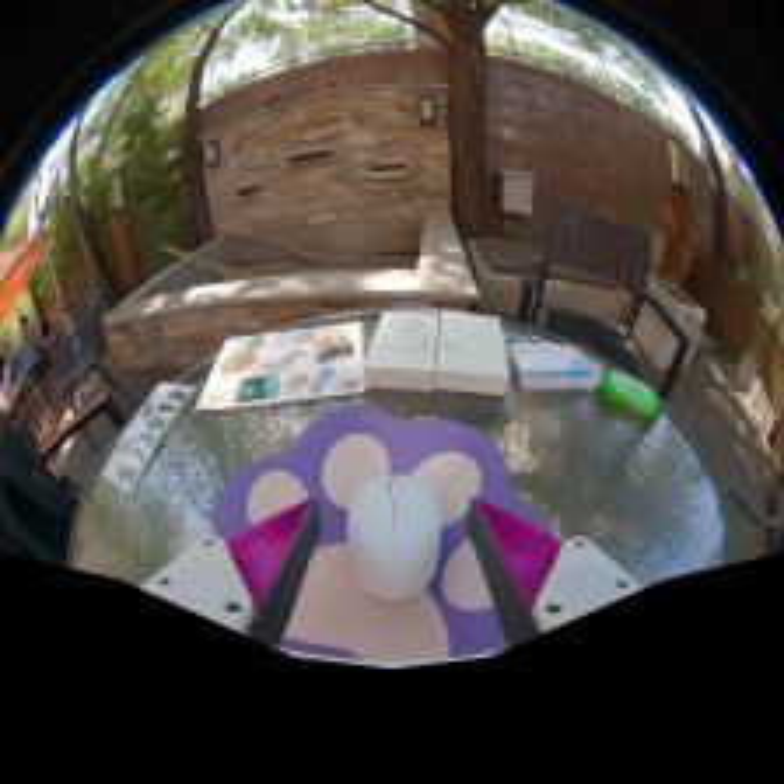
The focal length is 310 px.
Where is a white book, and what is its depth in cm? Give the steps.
Location: (470, 351)
Endpoints: (437, 350), (504, 355)
Size in pixels = √((504 - 437)² + (355 - 350)²) = 67 px
Physical size ≈ 7.5 cm
Depth = focal length · physical size / size in pixels = 310 · 7.5 / 67 = 34.7 cm
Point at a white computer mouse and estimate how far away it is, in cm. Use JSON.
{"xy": [393, 533], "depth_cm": 16.8}
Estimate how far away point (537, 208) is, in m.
2.482
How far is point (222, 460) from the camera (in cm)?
26.5
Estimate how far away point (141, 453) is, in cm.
26.6
